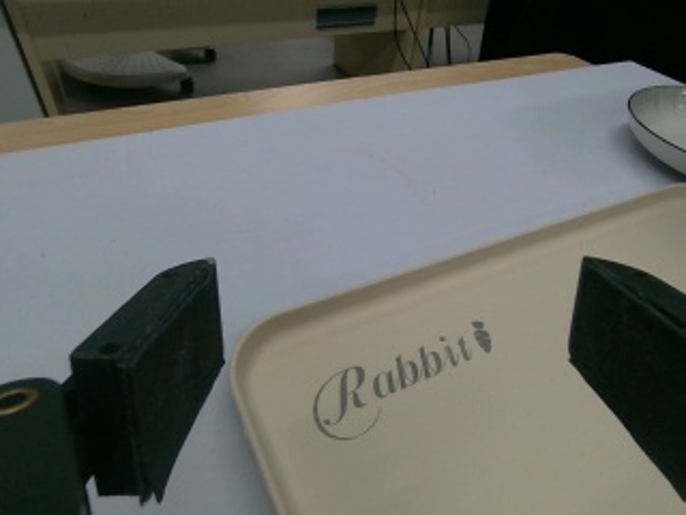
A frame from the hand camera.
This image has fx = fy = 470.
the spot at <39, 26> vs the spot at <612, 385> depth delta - 40.3 inches.
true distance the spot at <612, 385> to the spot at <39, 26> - 55.4 inches.
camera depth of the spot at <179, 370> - 3.1 inches.
